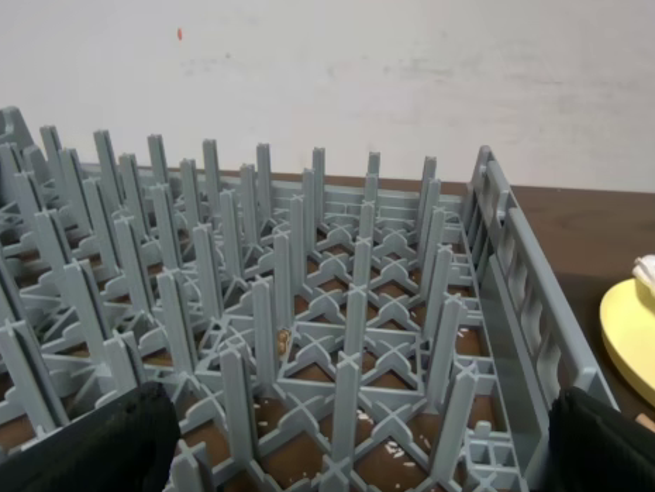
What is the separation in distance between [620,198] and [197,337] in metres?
0.566

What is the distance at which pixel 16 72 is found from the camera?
0.573m

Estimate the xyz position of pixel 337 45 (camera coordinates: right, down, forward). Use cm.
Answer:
(1.2, -23.5, 53.6)

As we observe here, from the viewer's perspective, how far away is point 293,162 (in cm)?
61.4

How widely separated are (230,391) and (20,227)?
13.49 inches

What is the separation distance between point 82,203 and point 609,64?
603mm

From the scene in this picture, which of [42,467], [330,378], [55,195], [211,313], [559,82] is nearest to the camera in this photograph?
[42,467]

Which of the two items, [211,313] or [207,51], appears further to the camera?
[207,51]

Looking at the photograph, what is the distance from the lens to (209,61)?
21.81 inches

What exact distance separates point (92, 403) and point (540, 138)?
56.4 centimetres

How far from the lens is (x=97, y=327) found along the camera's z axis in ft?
0.928

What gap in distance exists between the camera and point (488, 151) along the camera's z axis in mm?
430

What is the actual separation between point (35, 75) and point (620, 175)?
0.761 m

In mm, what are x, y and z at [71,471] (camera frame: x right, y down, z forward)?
(-36, 32, 68)

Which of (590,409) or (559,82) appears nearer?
(590,409)

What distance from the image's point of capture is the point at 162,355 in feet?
1.073

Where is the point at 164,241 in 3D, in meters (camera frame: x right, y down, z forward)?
(-0.136, -0.004, 0.395)

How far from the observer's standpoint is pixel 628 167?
59.1 cm

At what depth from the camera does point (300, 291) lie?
384 mm

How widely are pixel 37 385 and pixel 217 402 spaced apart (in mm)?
89

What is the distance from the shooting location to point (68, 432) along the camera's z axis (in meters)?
0.073

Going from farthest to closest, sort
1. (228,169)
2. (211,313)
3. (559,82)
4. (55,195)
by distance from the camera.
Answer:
(228,169) → (559,82) → (55,195) → (211,313)

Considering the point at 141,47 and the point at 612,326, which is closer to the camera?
the point at 612,326
